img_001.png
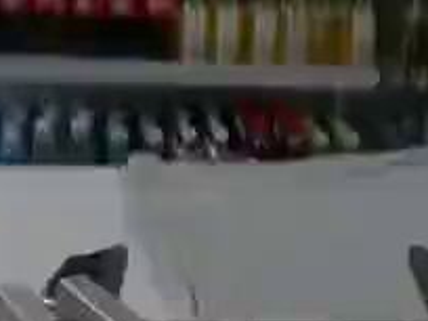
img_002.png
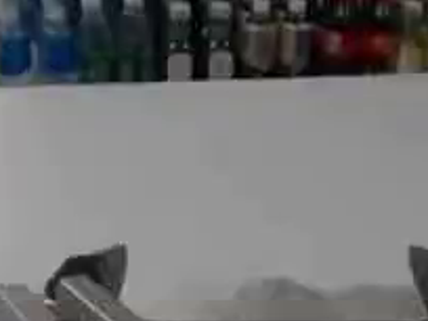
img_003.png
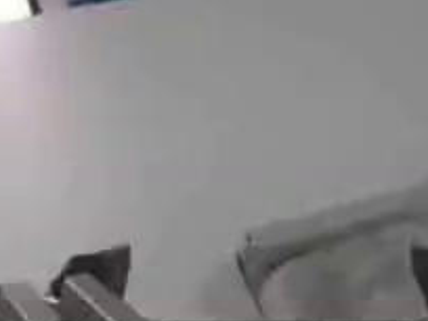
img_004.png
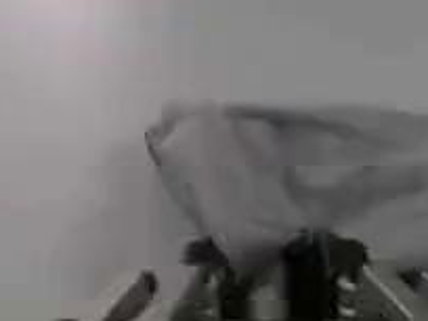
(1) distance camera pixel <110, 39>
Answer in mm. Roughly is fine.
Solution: ~369 mm
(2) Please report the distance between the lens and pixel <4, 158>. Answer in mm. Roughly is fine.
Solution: ~286 mm
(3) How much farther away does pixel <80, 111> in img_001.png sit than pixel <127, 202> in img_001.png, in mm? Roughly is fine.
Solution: ~904 mm
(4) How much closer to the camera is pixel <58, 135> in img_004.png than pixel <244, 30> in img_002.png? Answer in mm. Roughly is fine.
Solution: 919 mm
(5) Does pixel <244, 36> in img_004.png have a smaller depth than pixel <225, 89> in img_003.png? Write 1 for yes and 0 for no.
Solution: 1
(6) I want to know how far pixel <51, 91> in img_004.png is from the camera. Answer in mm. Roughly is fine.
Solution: ~326 mm
